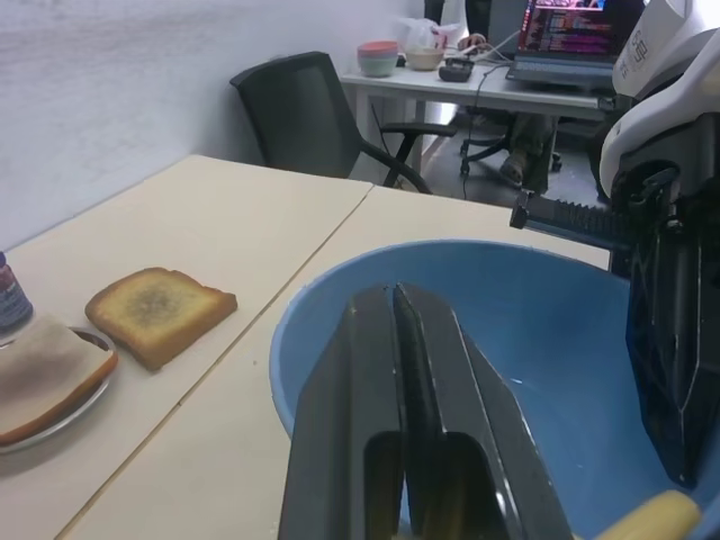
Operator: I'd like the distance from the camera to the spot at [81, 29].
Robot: The camera is 25.0 inches from the spot at [81, 29].
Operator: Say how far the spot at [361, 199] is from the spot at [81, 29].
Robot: Somewhere around 18.6 inches.
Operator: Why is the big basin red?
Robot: The big basin is actually blue, not red.
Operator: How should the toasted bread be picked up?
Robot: Gently, by its crust edges
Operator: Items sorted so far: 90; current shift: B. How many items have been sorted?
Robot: 90 items
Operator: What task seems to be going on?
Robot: Handling food on a table
